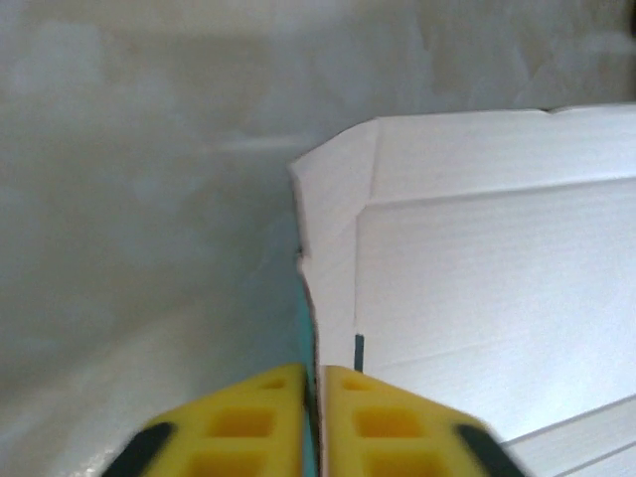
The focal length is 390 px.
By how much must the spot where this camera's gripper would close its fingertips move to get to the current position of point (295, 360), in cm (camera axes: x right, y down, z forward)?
(-0.6, 0.7, 4.4)

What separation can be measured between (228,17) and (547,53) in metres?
0.20

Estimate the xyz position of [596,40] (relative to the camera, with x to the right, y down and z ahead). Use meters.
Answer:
(0.196, -0.138, 0.265)

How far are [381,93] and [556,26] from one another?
0.16 meters

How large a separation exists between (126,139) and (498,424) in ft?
0.70

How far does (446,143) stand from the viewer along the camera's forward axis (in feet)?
0.39

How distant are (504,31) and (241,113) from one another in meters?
0.16

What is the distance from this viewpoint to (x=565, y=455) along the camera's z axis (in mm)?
212

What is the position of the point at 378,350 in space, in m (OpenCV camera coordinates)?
(0.024, 0.039, 0.140)

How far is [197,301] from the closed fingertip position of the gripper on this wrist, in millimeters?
42

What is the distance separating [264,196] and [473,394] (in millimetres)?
134

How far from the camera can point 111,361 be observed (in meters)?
0.10

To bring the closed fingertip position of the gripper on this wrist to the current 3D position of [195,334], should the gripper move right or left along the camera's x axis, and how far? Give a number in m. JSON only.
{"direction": "left", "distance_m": 0.034}

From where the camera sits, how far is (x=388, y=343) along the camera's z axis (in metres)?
0.14

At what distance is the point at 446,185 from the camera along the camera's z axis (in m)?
0.13

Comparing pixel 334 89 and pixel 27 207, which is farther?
pixel 334 89

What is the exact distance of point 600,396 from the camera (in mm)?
230

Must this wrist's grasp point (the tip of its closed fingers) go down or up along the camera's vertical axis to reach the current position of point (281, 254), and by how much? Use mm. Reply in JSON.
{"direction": "up", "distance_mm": 30}

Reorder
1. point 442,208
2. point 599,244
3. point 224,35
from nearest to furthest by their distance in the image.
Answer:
1. point 224,35
2. point 442,208
3. point 599,244

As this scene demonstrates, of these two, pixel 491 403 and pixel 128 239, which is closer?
pixel 128 239

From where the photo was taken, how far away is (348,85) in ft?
0.45

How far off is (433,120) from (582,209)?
10.6 cm

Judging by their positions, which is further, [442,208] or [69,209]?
[442,208]

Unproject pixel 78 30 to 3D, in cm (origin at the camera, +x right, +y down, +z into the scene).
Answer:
(-5.3, -4.8, 8.7)

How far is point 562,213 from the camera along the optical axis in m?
0.17

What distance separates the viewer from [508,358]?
0.18 m

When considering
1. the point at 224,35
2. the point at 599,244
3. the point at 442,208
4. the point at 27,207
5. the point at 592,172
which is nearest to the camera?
the point at 27,207
